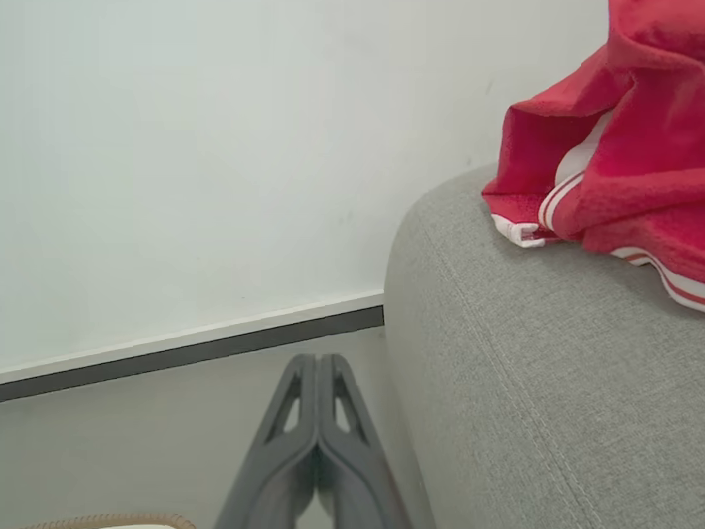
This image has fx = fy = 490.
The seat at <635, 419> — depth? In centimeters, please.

about 21.1 cm

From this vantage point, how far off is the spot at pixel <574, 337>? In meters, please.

about 0.259 m

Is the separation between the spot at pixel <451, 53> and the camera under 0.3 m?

no

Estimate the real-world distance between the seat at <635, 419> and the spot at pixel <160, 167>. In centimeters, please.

about 63.0 cm

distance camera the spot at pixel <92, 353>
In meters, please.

about 0.788 m

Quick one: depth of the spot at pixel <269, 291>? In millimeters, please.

about 779 mm

